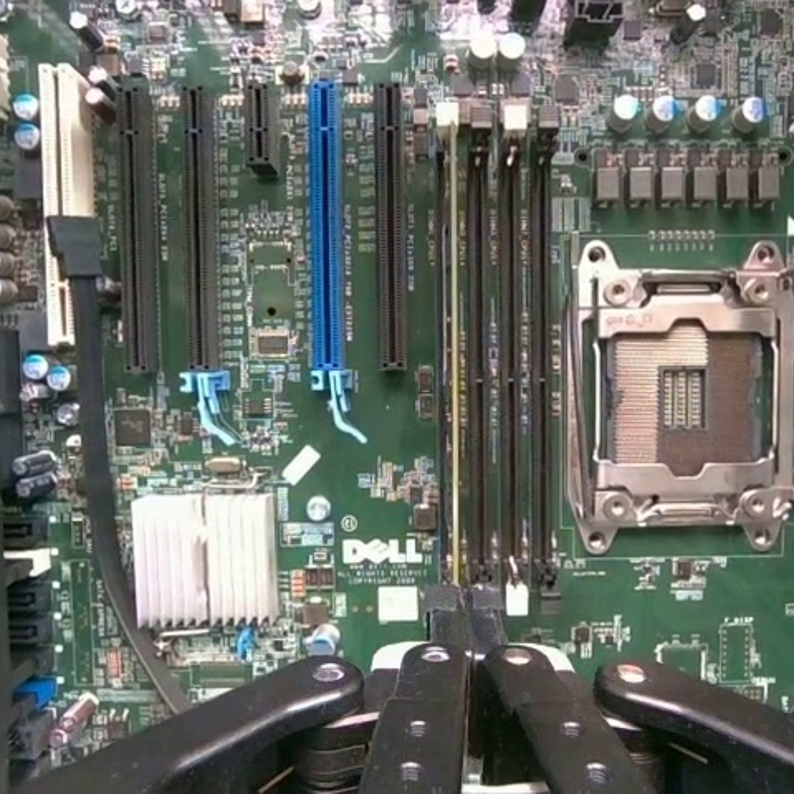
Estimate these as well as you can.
Query: Give your best guess for how wide the heatsink @ [204, 559] is.
a: 7 centimeters
b: 2 centimeters
c: 5 centimeters
d: 3 centimeters
Result: c
Query: What's the camera depth reading for the motherboard @ [311, 217]?
a: 21 centimeters
b: 10 centimeters
Result: a
Query: Depth of the CPU socket @ [688, 399] from the viewer?
a: 44 centimeters
b: 22 centimeters
c: 89 centimeters
Result: b
